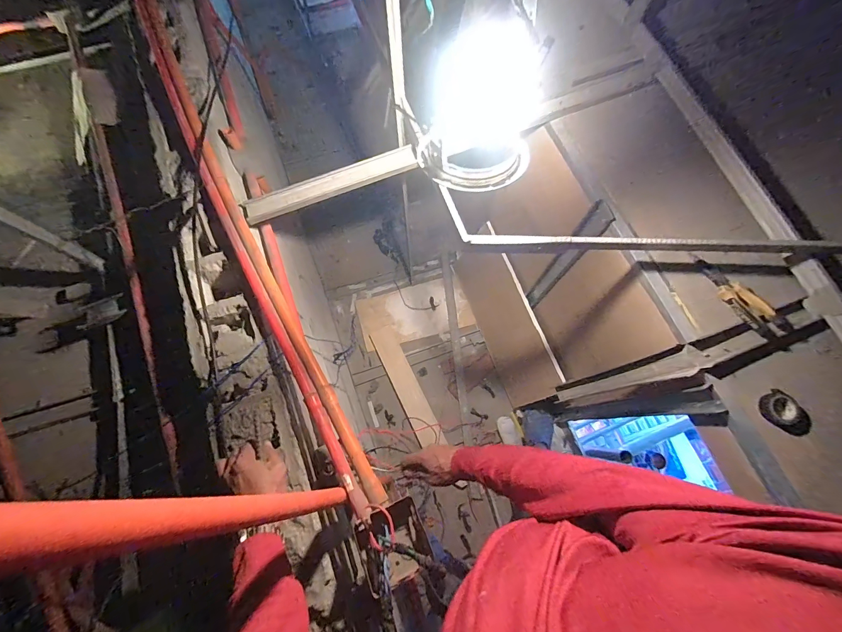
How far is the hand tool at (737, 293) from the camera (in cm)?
69.2
